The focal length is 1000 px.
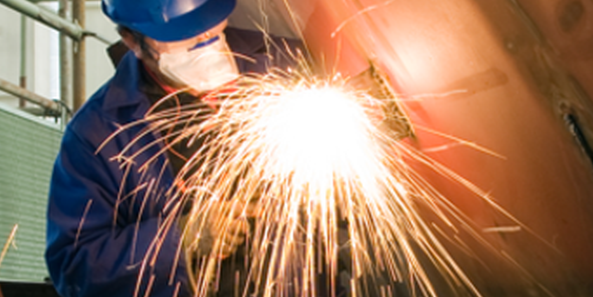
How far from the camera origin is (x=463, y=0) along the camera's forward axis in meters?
1.46

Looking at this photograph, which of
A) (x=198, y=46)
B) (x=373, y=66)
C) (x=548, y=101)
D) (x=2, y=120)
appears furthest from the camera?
(x=2, y=120)

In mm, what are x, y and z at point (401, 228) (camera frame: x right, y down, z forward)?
(223, 170, 2108)

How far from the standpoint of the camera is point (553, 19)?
1296 millimetres

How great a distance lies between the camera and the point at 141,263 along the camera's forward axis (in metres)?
2.14

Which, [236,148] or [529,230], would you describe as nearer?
[529,230]

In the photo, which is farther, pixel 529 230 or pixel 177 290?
pixel 177 290

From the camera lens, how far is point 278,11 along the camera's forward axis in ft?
7.22

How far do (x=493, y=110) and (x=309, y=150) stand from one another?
0.59m

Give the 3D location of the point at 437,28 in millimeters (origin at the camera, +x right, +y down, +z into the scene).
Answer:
(222, -188, 1555)

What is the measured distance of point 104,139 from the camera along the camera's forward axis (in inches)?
88.1

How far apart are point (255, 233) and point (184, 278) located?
7.0 inches

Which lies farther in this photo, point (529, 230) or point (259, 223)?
point (259, 223)

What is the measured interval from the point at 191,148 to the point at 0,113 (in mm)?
2988

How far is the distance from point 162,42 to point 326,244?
1.85ft

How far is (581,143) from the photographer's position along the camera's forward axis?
4.63ft

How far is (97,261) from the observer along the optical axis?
7.13 ft

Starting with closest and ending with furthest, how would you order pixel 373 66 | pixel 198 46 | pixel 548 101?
pixel 548 101 → pixel 373 66 → pixel 198 46

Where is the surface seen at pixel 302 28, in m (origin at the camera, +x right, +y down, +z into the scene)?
(0.01, -0.25, 2.11)

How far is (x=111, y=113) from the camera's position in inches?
89.4

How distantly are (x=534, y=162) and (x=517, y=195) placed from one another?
10cm

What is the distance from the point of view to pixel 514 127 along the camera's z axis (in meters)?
1.53

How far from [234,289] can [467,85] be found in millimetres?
890
